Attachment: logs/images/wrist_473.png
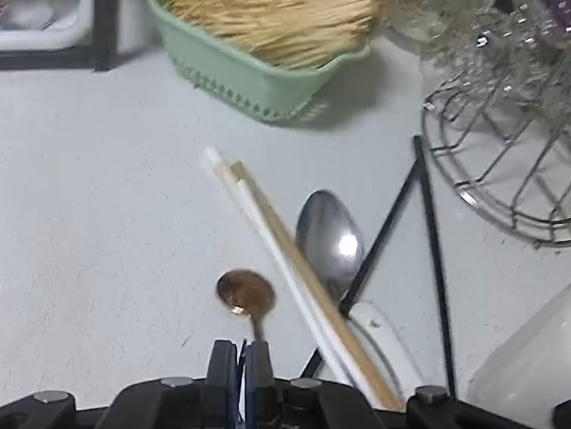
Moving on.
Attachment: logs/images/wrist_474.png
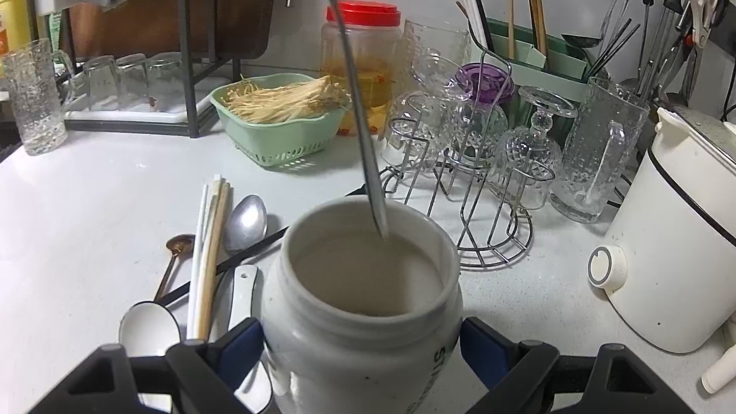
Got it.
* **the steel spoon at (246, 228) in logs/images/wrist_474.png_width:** 41 millimeters
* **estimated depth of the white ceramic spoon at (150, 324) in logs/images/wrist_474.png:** 221 millimeters
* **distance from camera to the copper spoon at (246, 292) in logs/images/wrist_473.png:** 307 millimeters
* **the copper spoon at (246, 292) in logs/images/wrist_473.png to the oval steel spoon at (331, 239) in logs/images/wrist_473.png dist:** 55 millimeters
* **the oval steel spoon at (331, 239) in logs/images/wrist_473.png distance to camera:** 315 millimeters
